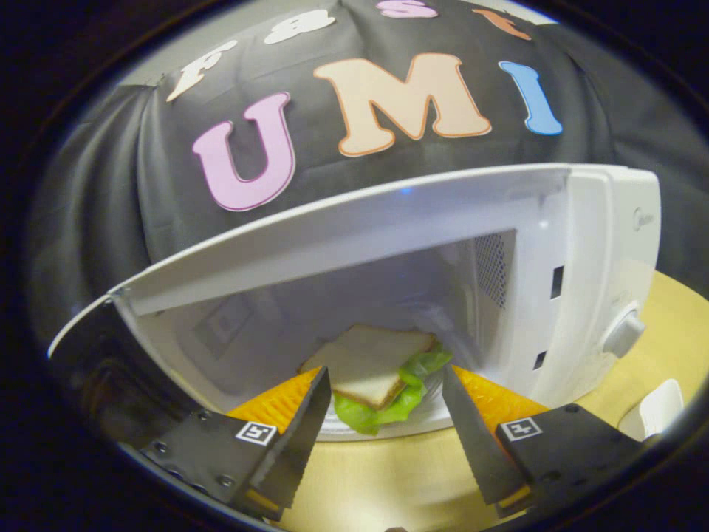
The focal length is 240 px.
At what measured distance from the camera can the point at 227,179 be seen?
50.8 cm

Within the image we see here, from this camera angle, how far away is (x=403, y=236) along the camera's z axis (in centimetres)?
9.8

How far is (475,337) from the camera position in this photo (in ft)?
0.68

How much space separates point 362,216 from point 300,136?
486mm

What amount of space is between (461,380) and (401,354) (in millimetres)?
110

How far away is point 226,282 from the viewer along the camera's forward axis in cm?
11.4

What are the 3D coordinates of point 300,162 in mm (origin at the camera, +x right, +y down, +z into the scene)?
(-128, -260, 475)

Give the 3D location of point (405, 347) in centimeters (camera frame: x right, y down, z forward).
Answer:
(4.9, 9.3, 22.0)

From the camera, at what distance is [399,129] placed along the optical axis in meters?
0.43

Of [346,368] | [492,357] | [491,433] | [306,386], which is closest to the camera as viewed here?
[491,433]

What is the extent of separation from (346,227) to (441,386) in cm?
20.8

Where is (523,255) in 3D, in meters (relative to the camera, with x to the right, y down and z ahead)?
(0.088, -0.007, 0.101)

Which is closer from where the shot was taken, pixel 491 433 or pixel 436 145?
pixel 491 433

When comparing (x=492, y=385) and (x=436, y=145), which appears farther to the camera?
(x=436, y=145)

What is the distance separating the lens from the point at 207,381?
0.607 ft

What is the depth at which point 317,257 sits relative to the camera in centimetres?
10.5

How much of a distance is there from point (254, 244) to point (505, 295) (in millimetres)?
150

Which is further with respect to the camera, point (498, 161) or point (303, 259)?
point (498, 161)

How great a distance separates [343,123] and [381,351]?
49.9cm

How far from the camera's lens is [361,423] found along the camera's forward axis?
0.533 feet

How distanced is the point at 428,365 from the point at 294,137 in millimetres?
548

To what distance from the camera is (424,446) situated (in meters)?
0.17

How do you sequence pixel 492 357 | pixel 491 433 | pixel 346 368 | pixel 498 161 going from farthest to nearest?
pixel 498 161 → pixel 346 368 → pixel 492 357 → pixel 491 433
